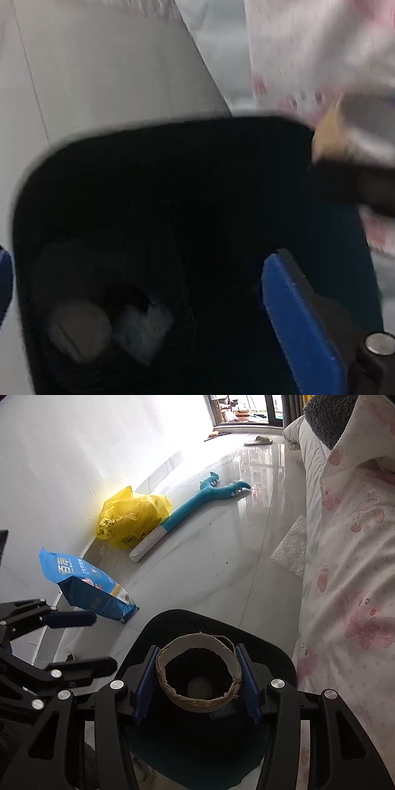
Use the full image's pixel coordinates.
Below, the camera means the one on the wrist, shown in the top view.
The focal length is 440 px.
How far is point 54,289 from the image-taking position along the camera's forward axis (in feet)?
1.472

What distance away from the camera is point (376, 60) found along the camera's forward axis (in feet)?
0.811

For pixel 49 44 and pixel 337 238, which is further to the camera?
pixel 49 44

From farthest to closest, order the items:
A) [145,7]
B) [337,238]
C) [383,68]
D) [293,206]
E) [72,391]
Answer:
1. [145,7]
2. [72,391]
3. [293,206]
4. [337,238]
5. [383,68]

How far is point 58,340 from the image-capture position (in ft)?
1.393

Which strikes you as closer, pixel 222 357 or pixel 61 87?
pixel 222 357

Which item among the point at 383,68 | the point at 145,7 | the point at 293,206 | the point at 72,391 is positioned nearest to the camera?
the point at 383,68

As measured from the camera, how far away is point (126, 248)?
495 mm

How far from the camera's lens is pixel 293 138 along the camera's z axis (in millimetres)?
293

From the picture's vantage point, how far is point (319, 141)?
0.148 m

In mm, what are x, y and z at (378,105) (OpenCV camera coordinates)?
(73, -34, 160)

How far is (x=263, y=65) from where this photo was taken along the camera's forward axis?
1.051 ft

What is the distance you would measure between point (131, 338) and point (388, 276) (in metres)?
0.293

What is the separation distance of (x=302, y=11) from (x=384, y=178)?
195 millimetres

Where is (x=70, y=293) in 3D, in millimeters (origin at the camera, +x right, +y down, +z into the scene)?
(-135, 106, 453)

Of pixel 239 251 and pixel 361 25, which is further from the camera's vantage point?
pixel 239 251

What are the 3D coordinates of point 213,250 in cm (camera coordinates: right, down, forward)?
(1.8, 5.7, 47.3)

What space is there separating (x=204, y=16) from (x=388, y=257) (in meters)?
0.260

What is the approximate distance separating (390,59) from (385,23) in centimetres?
2.2

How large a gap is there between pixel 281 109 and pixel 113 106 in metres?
0.289

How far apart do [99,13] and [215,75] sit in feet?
0.915

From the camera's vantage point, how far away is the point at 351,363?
80mm

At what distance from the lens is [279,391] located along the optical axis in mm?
343
